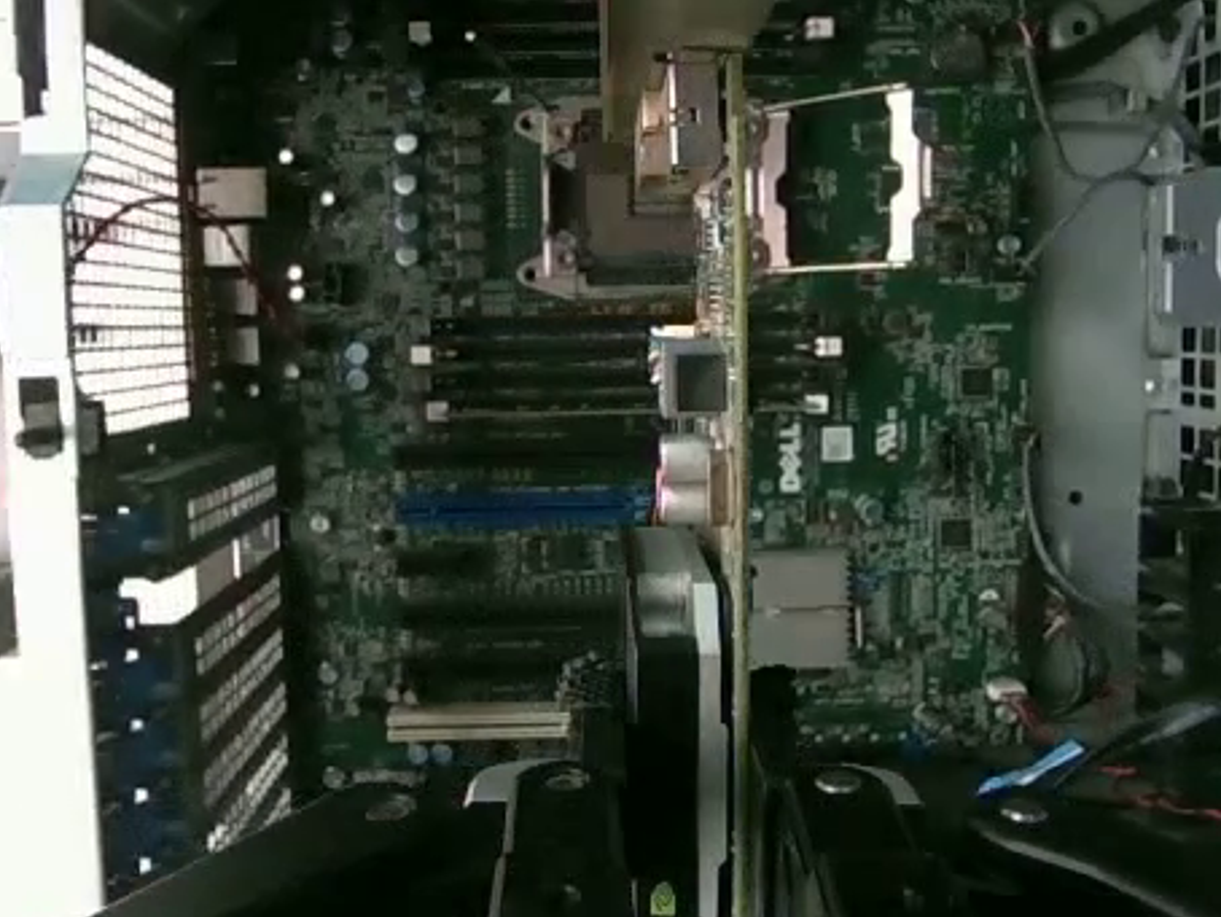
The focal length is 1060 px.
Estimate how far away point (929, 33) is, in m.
0.396
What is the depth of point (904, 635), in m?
0.413
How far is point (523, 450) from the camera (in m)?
0.402
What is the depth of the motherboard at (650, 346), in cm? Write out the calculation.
Physical size ≈ 28.7 cm
Edges: (271, 372), (1025, 322)
Size in pixels = √((1025 − 271)² + (372 − 322)²) = 756 px
Distance = focal length × physical size ÷ size in pixels = 1060 × 28.7 ÷ 756 = 40.2 cm
